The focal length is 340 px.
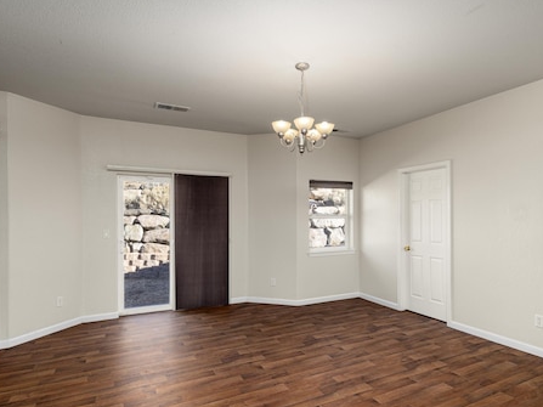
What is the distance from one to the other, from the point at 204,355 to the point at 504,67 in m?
3.88

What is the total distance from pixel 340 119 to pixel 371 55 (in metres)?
1.85

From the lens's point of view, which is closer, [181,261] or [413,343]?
[413,343]

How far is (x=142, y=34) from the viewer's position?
2626mm

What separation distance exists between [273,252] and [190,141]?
2.10 meters

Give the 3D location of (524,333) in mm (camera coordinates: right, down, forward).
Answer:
(2605, 1339, 3240)

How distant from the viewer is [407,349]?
337 cm

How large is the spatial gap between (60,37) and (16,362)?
2934 millimetres

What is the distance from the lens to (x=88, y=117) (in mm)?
4745

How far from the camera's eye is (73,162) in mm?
4579

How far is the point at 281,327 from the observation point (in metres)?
4.19

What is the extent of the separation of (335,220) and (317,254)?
71 cm

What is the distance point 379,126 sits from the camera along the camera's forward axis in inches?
197

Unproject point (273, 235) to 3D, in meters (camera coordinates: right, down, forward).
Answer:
(0.06, 0.51, 5.36)

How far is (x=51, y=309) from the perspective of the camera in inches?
165

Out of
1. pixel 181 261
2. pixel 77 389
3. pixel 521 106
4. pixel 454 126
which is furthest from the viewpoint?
pixel 181 261

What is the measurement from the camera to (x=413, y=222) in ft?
15.9

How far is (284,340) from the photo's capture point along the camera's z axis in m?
3.72

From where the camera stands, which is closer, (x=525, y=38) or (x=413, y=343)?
(x=525, y=38)

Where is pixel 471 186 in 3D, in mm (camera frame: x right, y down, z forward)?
(2375, -195, 3874)

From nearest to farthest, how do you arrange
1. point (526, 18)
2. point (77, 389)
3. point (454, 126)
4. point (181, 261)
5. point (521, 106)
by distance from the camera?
1. point (526, 18)
2. point (77, 389)
3. point (521, 106)
4. point (454, 126)
5. point (181, 261)

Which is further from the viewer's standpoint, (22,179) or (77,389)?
(22,179)

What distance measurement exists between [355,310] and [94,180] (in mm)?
4052
